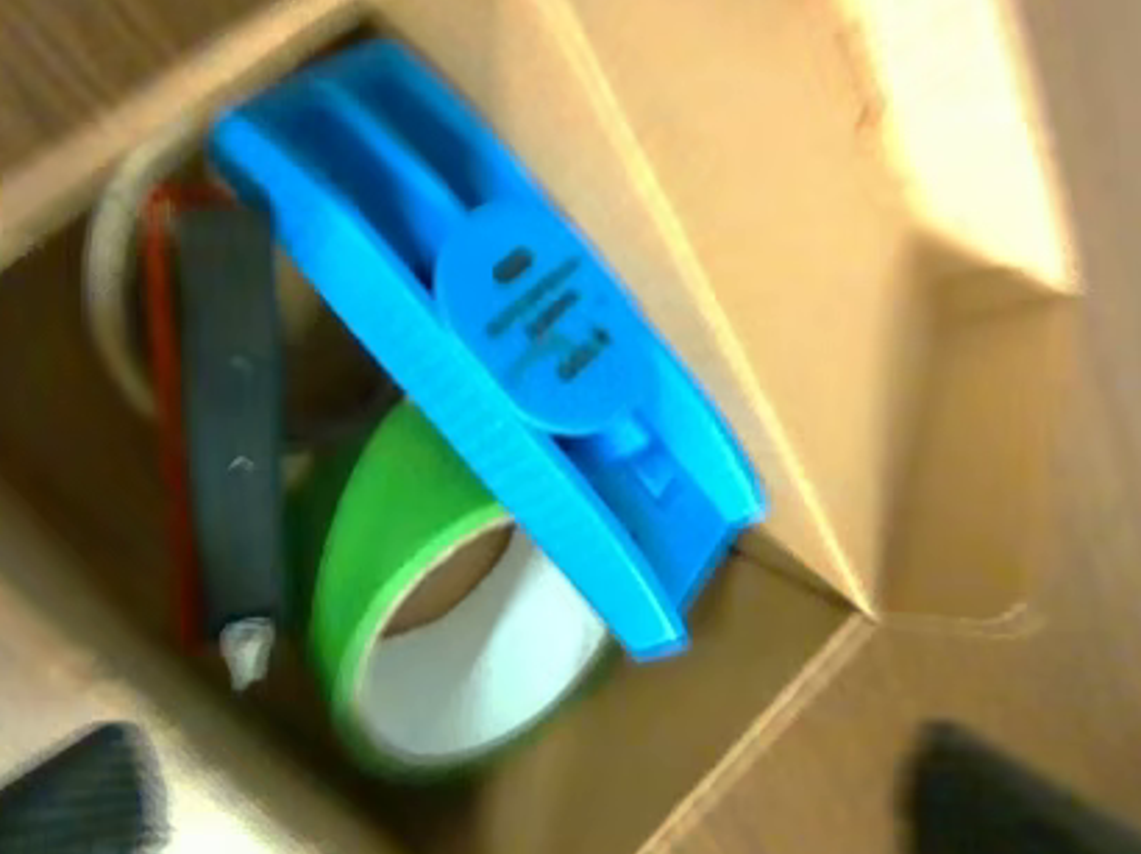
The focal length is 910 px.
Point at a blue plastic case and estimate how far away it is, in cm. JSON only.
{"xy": [455, 268], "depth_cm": 18.6}
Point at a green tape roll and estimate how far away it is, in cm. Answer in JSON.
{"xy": [446, 685], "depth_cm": 26.3}
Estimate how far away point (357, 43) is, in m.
0.207
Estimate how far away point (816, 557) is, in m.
0.232
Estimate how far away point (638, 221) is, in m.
0.184
